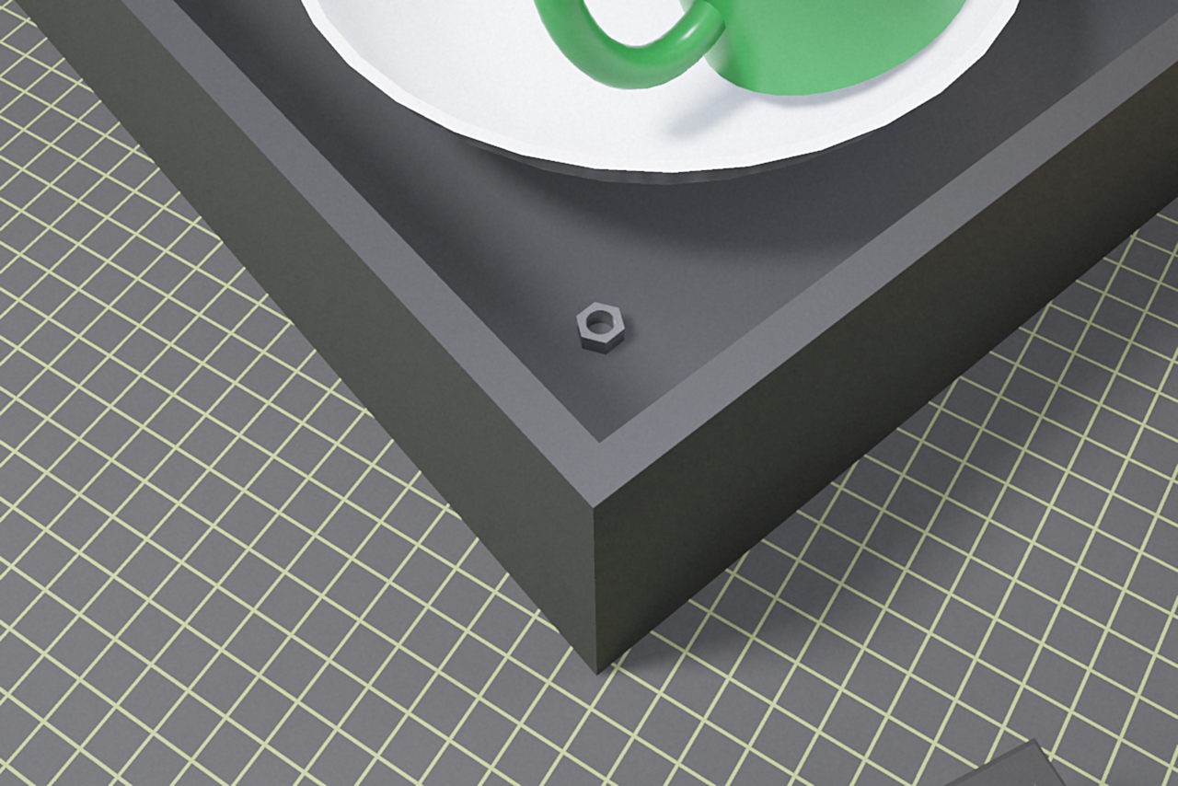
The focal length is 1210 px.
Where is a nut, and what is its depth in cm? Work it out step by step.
Pixel: (600, 317)
Edges: (593, 303), (607, 353)
Size in pixels = sqrt((607 - 593)^2 + (353 - 303)^2) = 52 px
Physical size: about 1.2 cm
Depth = focal length * physical size / size in pixels = 1210 * 1.2 / 52 = 27.9 cm
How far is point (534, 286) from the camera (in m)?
0.277
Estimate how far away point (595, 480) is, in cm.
17.1
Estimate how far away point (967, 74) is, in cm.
31.0
